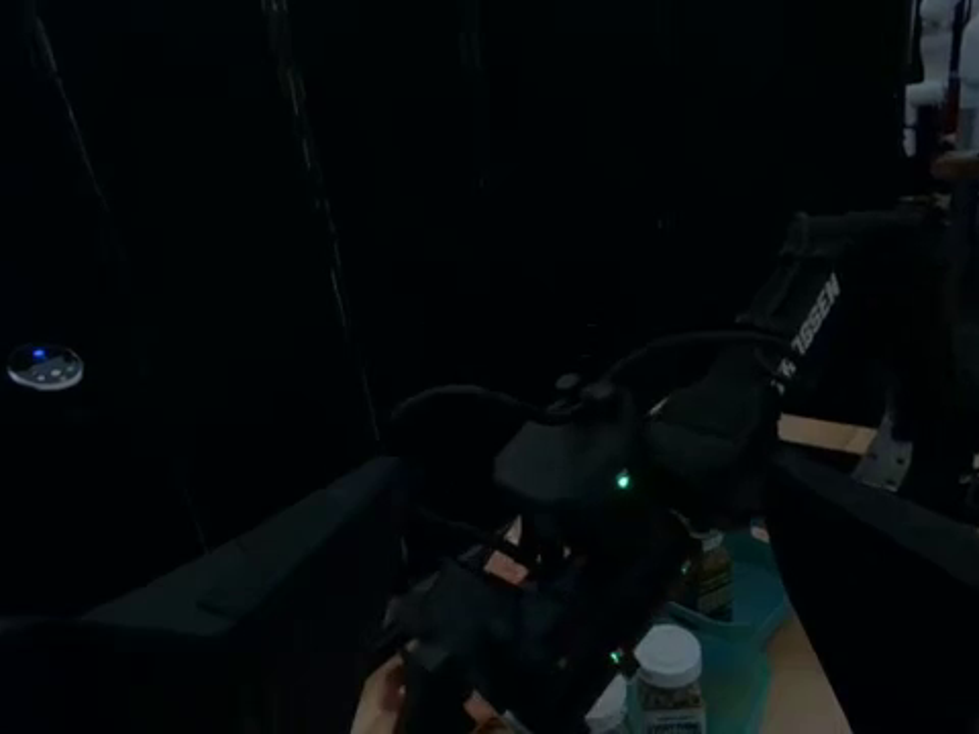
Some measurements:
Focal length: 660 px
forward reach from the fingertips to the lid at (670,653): 24.6 cm.
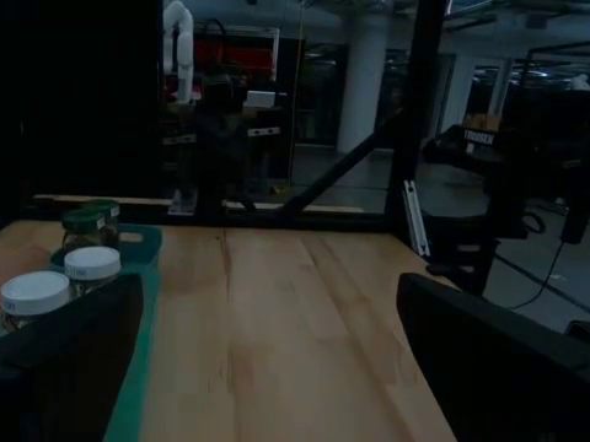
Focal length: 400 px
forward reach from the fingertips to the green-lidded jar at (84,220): 33.5 cm.
